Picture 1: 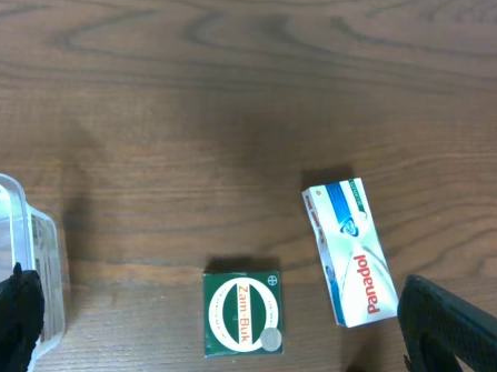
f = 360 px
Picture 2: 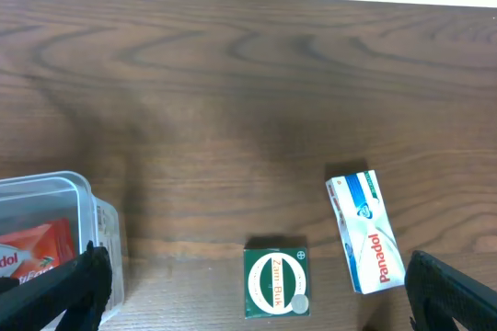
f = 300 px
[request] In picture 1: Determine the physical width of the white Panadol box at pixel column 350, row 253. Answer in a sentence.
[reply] From the image, the width of the white Panadol box at pixel column 350, row 253 is estimated at 5.1 centimetres.
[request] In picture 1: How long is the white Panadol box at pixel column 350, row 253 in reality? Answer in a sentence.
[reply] At full length, the white Panadol box at pixel column 350, row 253 measures close to 11.8 centimetres.
